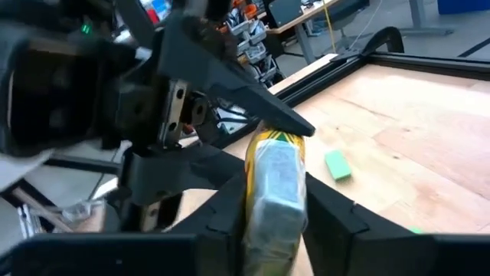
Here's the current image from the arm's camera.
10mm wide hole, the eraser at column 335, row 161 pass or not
no
